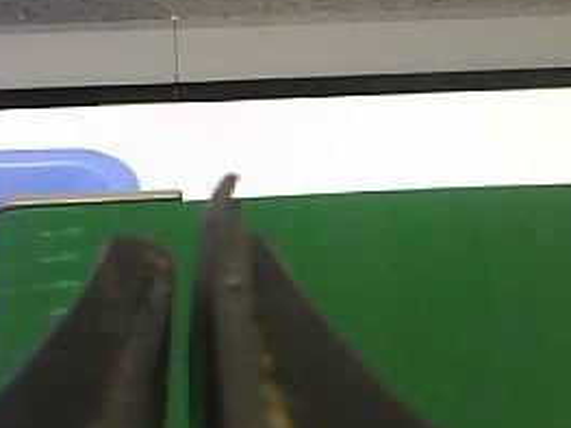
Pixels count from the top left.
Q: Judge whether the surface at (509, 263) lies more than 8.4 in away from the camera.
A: Yes
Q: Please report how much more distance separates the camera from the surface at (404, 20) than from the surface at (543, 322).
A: 8.7 in
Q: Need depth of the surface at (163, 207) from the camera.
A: 17.1 in
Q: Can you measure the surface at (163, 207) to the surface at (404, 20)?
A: 9.4 in
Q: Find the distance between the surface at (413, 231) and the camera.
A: 16.8 in
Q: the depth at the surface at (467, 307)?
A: 15.6 in
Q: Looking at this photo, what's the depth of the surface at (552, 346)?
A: 15.0 in
